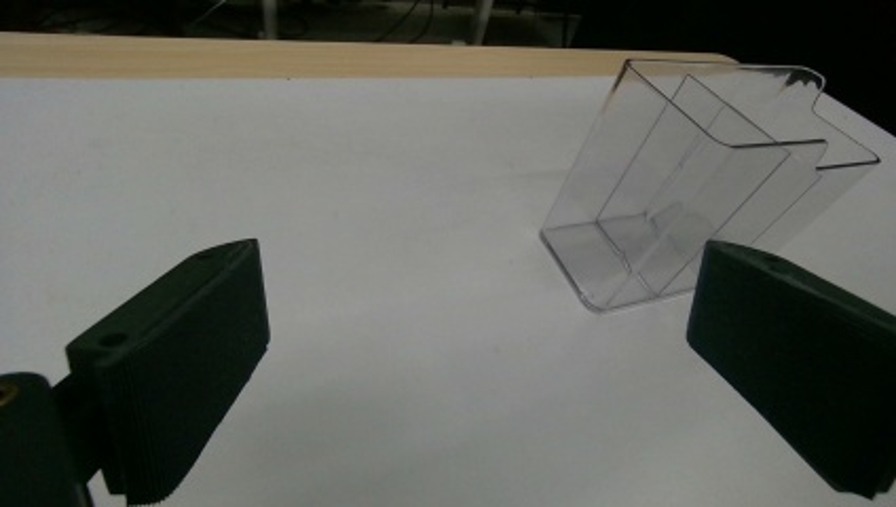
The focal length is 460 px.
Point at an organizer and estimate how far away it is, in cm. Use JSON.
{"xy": [713, 159], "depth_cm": 16.2}
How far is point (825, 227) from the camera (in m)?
0.329
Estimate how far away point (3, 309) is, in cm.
16.9
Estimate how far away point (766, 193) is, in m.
0.188
